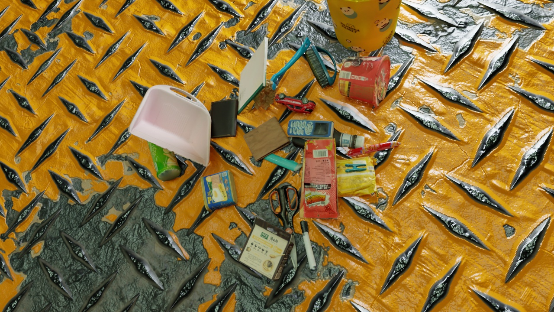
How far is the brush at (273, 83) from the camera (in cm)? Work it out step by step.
Edge pixels: (309, 39), (258, 108)
True size across the view ~ 25.1 cm
Apparent size = sqrt((309 - 258)**2 + (108 - 39)**2) = 86 px
Focal length ~ 400 px
Depth = focal length * true size / apparent size = 400 * 25.1 / 86 = 116.7 cm
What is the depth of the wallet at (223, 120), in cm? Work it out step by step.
Edge pixels: (223, 100), (223, 137)
True size across the view ~ 11.3 cm
Apparent size = 137 - 100 = 37 px
Depth = focal length * true size / apparent size = 400 * 11.3 / 37 = 122.2 cm
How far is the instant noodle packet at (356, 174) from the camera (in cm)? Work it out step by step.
Edge pixels: (336, 176), (375, 176)
True size across the view ~ 10.2 cm
Apparent size = 375 - 336 = 39 px
Depth = focal length * true size / apparent size = 400 * 10.2 / 39 = 104.6 cm
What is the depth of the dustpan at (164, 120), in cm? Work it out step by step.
Edge pixels: (131, 121), (209, 156)
True size across the view ~ 24.1 cm
Apparent size = sqrt((209 - 131)**2 + (156 - 121)**2) = 85 px
Depth = focal length * true size / apparent size = 400 * 24.1 / 85 = 113.4 cm
